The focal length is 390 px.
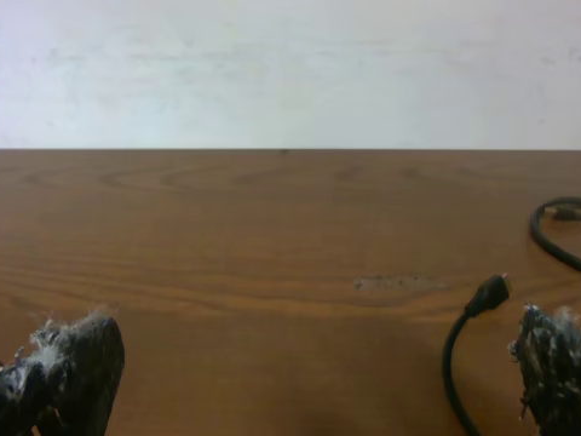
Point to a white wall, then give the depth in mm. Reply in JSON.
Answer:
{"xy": [316, 73], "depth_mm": 555}

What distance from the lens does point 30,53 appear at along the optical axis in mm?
595

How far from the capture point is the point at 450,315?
316 millimetres

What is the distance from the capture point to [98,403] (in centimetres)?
8.8

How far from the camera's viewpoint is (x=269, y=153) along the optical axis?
0.61 m

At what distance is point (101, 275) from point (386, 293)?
27.1cm

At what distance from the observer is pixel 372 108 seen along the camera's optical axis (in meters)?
0.57

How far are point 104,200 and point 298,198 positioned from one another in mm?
250

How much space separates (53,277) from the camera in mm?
388

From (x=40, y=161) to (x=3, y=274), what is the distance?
0.973 ft

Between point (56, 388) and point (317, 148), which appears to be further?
point (317, 148)

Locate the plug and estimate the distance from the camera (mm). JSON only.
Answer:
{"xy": [487, 292], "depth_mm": 319}

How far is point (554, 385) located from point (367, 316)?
0.25 metres

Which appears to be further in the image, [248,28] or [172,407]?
[248,28]

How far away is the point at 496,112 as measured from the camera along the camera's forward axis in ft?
1.81

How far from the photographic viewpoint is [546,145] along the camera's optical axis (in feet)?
1.86

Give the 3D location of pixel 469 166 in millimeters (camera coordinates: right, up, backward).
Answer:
(252, 73, -540)

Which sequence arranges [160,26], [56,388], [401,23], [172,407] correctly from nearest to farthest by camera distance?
[56,388], [172,407], [401,23], [160,26]

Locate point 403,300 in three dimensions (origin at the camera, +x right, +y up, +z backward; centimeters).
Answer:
(9.8, -7.1, -33.3)
